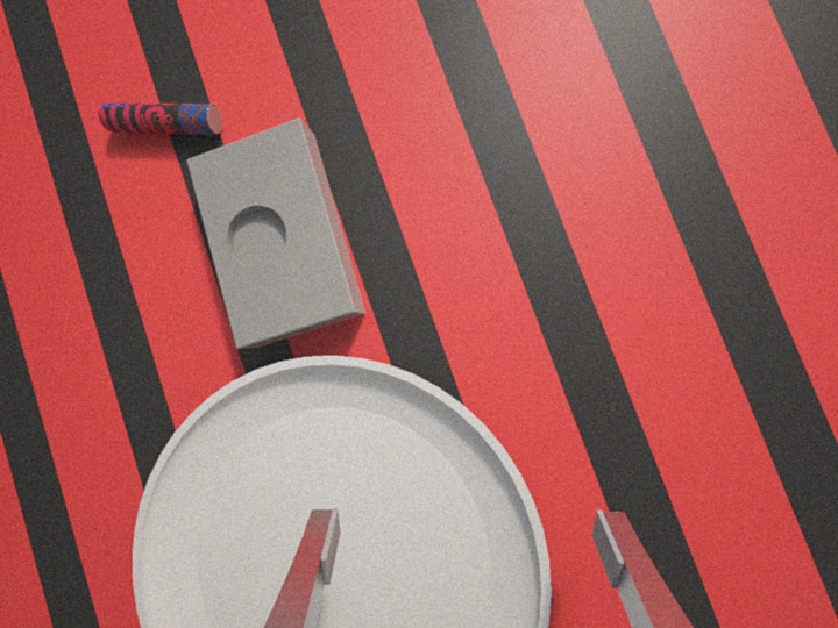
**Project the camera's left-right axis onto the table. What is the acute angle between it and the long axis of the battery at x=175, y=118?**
About 5 deg

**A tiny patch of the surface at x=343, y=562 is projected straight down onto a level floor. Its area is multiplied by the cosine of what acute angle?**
About 0 deg

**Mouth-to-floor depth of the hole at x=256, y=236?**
About 0.2 inches

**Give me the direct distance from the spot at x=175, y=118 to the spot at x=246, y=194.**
About 1.7 inches

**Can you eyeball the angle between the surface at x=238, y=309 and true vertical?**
About 90 deg

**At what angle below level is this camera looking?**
About 82 deg

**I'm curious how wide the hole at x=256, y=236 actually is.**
About 0.9 inches

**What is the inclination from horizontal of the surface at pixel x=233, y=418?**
About 20 deg

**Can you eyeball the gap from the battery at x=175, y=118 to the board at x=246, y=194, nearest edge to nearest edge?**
About 0.4 inches

